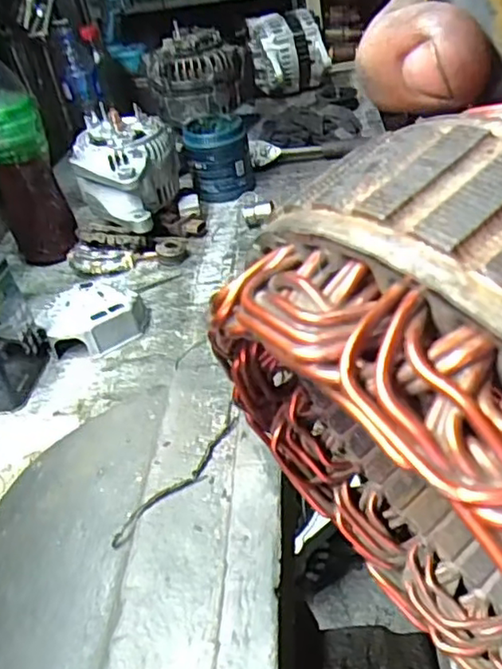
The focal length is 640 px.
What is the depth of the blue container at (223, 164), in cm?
94.3
